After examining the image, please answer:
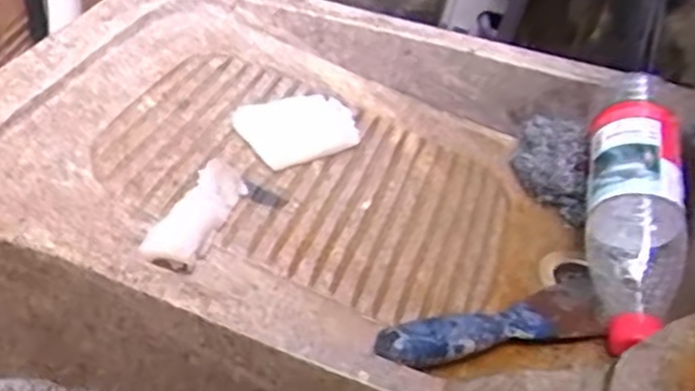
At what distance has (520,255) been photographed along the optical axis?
0.546 m

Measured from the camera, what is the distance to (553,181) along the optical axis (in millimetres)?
585

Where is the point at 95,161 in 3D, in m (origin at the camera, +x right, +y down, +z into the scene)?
(-0.166, -0.023, 0.494)

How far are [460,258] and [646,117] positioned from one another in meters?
0.162

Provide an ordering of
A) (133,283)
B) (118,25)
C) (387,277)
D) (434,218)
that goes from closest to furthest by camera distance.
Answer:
(133,283)
(387,277)
(434,218)
(118,25)

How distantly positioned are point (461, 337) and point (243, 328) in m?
0.129

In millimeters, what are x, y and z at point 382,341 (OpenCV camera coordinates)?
(20, 83, 429)

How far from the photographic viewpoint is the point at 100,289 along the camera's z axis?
419 millimetres

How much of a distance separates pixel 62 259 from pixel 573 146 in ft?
1.245

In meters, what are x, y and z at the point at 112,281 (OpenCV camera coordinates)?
(-0.130, 0.047, 0.414)

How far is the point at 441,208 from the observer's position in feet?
1.841

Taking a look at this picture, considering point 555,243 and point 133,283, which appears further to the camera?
point 555,243

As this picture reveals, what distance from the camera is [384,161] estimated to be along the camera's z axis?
586 mm

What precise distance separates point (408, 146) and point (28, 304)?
30.9cm

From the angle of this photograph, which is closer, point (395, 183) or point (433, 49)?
point (395, 183)

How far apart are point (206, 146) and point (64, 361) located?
17.4 cm

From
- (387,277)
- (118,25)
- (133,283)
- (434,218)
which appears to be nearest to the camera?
(133,283)

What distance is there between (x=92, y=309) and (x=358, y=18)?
0.344 meters

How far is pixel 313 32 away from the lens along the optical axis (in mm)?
660

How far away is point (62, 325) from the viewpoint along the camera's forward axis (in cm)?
44.9

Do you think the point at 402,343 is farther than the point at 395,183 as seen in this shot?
No

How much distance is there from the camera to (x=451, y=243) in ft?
1.754

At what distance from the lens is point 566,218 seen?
1.902 feet
